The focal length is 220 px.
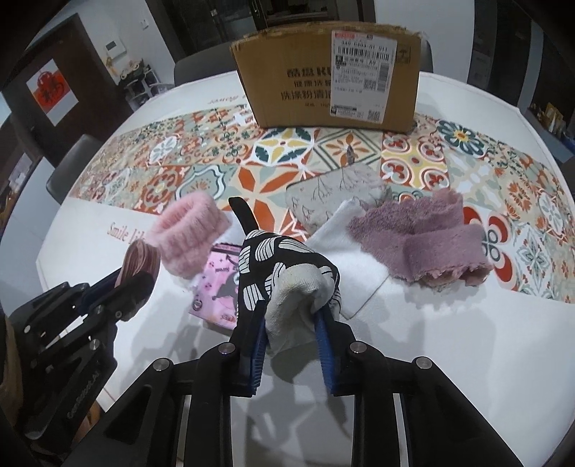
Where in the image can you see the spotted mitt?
(288,266)

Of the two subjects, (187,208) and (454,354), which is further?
(187,208)

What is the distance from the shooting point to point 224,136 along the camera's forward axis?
0.328 metres

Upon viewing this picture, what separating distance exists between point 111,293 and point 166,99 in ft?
2.680

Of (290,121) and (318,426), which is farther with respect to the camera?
(290,121)

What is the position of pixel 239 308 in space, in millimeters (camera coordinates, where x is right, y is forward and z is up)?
(-31, 126, -36)

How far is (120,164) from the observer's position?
40.8cm

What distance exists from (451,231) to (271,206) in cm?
17.7

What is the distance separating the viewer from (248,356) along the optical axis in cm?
7.2

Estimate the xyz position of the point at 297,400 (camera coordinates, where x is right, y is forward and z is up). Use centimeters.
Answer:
(0.6, 14.6, -12.1)

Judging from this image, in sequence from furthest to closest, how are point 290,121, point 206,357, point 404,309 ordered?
point 290,121 > point 404,309 > point 206,357

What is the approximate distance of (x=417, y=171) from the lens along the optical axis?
0.727 feet

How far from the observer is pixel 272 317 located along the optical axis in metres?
0.094

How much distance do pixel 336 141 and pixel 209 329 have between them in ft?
0.882

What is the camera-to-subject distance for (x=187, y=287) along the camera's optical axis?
211mm

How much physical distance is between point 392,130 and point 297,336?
28.9 centimetres

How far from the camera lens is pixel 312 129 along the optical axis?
0.950 feet

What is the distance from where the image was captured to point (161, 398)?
0.154 feet
